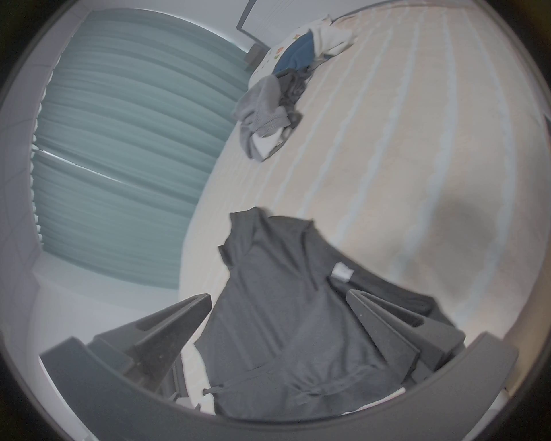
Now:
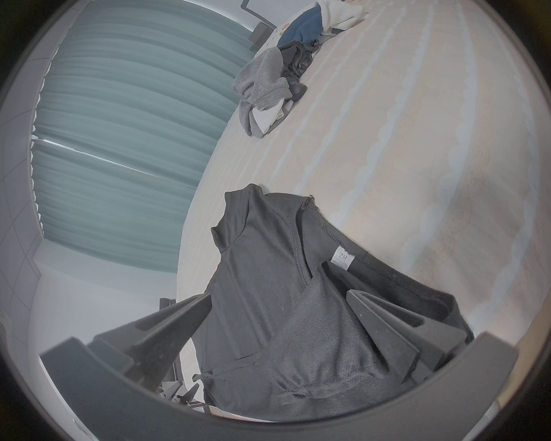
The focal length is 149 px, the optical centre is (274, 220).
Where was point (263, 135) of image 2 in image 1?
[263, 160]
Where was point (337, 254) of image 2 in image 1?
[338, 269]
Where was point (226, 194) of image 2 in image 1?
[231, 214]
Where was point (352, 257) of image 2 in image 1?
[352, 271]
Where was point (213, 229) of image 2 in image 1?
[219, 248]
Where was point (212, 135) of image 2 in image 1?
[210, 153]
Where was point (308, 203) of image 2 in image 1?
[309, 226]
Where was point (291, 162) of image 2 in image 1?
[292, 187]
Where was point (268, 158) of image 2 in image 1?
[270, 183]
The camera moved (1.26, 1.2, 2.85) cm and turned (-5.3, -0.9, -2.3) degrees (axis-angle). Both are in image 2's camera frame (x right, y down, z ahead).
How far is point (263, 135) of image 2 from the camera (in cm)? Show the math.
Match in image 1: (263, 160)
Lens distortion: too large to triangulate
Estimated depth ~ 34.4 cm
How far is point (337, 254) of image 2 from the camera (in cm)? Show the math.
Match in image 1: (338, 269)
Lens distortion: small
Without the rotation = (338, 269) rotated by (5.3, 0.9, 2.3) degrees = (337, 257)
Disparity in y = 257 - 254 = 3 px, too small to triangulate
Estimated depth ~ 13.5 cm
